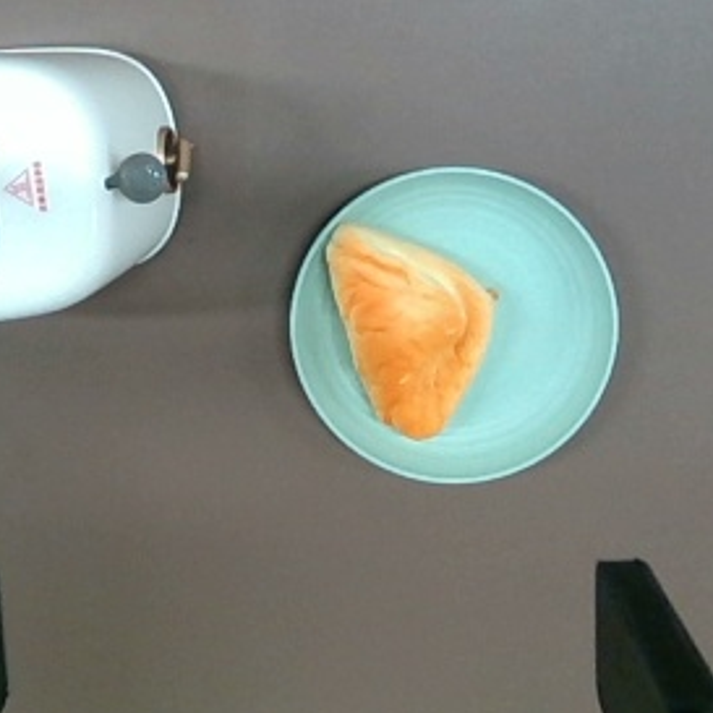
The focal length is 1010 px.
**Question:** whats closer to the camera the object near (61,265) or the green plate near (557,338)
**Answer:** Going with the object near (61,265).

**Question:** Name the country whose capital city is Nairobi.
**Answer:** Nairobi is the capital of Kenya.

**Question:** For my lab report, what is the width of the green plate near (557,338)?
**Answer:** Around 203 millimetres, I'd say.

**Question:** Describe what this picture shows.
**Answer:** A golden-brown piece of bread sits on a round mint-green plate on a grey-brown surface, with part of a white appliance at the upper left and dark gripper fingers at the bottom edges.

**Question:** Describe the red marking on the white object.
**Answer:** A warning triangle beside small red characters

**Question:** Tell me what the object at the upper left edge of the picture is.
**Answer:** It is a white appliance with rounded corners and a grey knob, only partly in view.

